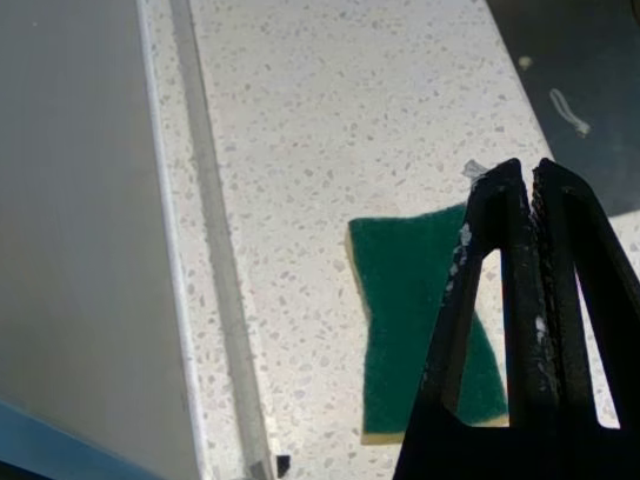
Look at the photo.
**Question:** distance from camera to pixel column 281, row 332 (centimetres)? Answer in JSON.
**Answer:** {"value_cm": 34.6}

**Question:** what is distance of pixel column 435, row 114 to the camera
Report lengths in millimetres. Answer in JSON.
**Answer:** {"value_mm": 388}

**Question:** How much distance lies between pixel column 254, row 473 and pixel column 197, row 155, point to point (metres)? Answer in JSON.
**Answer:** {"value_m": 0.141}

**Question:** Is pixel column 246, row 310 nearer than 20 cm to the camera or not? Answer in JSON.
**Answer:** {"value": false}

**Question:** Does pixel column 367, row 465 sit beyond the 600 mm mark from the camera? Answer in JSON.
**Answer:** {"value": false}

